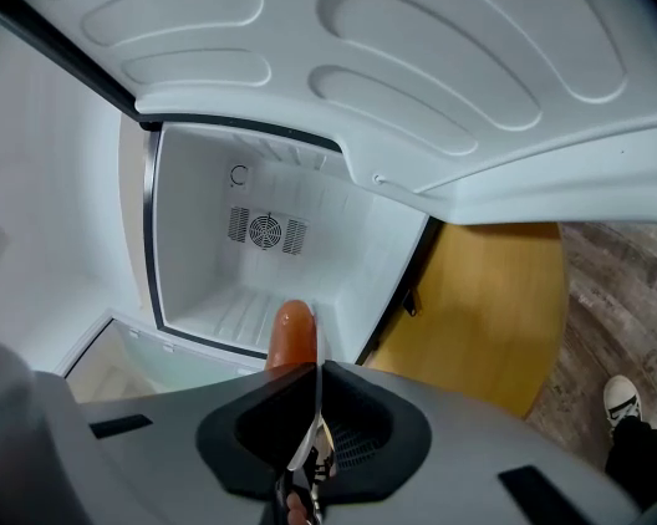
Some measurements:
Question: Give me the range from the camera to the spot at pixel [372, 343]. (Unit: centimeters)
Answer: 36.0cm

Question: Give me the range from the camera to the spot at pixel [188, 115]. (Unit: centimeters)
Answer: 14.5cm

Question: Give me the range from the camera to the spot at pixel [265, 270]. (Unit: centimeters)
Answer: 50.4cm

